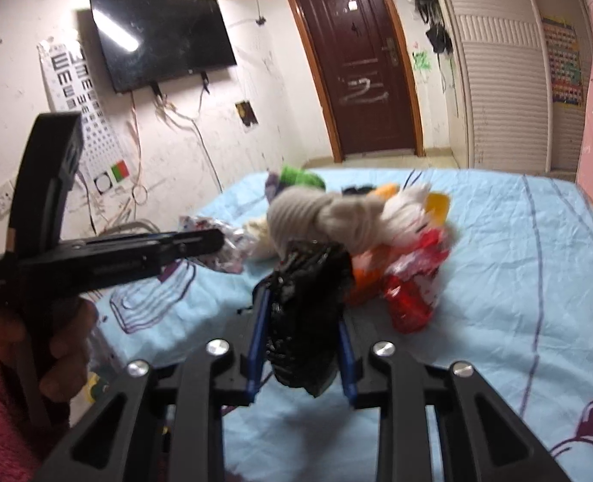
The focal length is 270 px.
Q1. When you look at this picture and think about how far things are from the camera, which would you say is nearer, the spot at pixel (360, 245) or the spot at pixel (104, 88)? Tell me briefly.
A1. The nearer one is the spot at pixel (360, 245).

Q2. The spot at pixel (379, 204) and the spot at pixel (353, 179): which one is nearer to the camera? Tell me briefly.
A2. Looks like the spot at pixel (379, 204).

Q3. distance camera the spot at pixel (112, 422)
Tell me briefly.
A3. The depth is 1.8 inches.

Q4. Pick the nearer of the spot at pixel (425, 133) and the spot at pixel (274, 175). Tell me briefly.
A4. The spot at pixel (274, 175) is closer.

